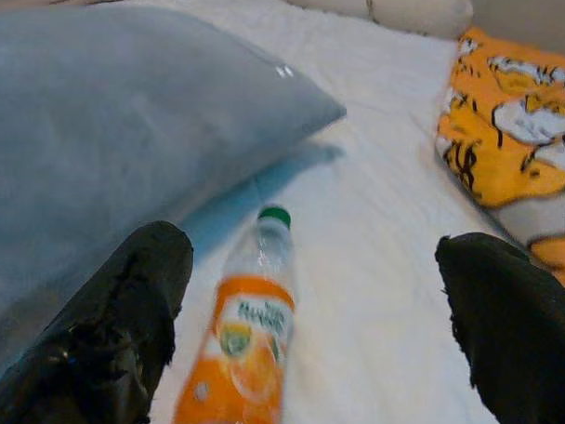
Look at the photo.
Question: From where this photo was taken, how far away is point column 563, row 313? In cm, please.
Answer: ~6.2 centimetres

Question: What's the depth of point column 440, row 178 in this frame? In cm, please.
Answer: ~42.4 centimetres

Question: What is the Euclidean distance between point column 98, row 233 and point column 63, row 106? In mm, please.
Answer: ~69 millimetres

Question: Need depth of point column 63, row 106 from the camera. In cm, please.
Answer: ~19.8 centimetres

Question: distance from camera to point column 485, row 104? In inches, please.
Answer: ~22.5 inches

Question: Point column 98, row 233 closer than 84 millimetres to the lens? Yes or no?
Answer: no

